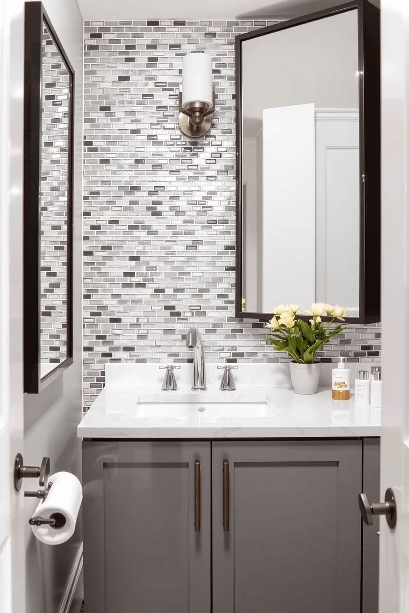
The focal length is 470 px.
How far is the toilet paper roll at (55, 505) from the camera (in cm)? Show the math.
Edges: (74, 475), (43, 543)
True size ~ 14.2 cm
Size in pixels = sqrt((74 - 43)**2 + (543 - 475)**2) = 75 px
Distance from the camera = focal length * true size / size in pixels = 470 * 14.2 / 75 = 89.0 cm
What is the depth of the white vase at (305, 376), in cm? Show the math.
Edges: (305, 363), (305, 394)
True size ~ 12.1 cm
Size in pixels = 394 - 363 = 31 px
Distance from the camera = focal length * true size / size in pixels = 470 * 12.1 / 31 = 183.5 cm
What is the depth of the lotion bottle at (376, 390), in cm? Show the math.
Edges: (376, 367), (376, 407)
True size ~ 13.8 cm
Size in pixels = 407 - 367 = 40 px
Distance from the camera = focal length * true size / size in pixels = 470 * 13.8 / 40 = 162.2 cm
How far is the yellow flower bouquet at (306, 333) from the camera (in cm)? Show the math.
Edges: (265, 326), (347, 326)
True size ~ 31.3 cm
Size in pixels = 347 - 265 = 82 px
Distance from the camera = focal length * true size / size in pixels = 470 * 31.3 / 82 = 179.4 cm
